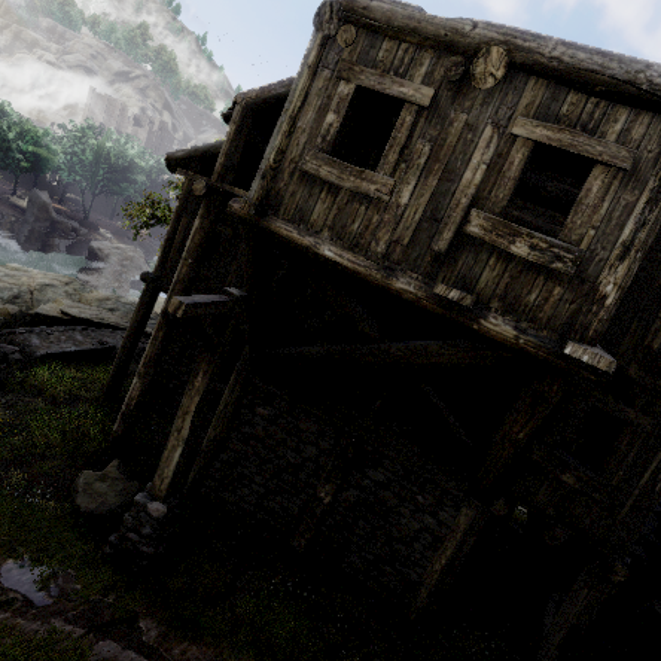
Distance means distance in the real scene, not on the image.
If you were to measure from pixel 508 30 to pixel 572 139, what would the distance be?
150 centimetres

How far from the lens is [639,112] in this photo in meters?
5.46

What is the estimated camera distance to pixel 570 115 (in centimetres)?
567

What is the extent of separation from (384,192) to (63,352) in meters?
15.6

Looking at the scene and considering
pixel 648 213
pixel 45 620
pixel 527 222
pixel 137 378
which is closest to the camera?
pixel 648 213

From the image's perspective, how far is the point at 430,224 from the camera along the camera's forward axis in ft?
20.1

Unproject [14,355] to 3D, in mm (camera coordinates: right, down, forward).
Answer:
(-10715, 876, 15879)

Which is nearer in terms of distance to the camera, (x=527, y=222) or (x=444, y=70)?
(x=444, y=70)

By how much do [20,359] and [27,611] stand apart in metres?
12.1

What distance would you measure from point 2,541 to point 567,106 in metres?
9.55

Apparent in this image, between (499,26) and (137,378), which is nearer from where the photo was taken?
(499,26)

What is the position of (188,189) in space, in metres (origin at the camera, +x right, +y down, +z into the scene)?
(-3.73, -3.62, 12.67)

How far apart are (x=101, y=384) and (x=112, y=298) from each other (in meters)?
11.8

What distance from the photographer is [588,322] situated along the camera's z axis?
548cm

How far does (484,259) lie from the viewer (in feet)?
19.4

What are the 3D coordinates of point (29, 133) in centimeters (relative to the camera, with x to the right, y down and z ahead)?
(-3280, -2120, 5289)

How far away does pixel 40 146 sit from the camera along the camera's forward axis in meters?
53.6

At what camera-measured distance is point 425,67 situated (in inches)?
243

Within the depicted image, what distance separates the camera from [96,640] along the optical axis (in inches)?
224

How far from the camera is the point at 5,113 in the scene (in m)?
56.6

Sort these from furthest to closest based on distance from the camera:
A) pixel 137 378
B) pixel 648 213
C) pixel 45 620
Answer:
pixel 137 378 > pixel 45 620 > pixel 648 213

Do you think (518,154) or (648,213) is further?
(518,154)

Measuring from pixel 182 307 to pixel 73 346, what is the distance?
50.8 feet
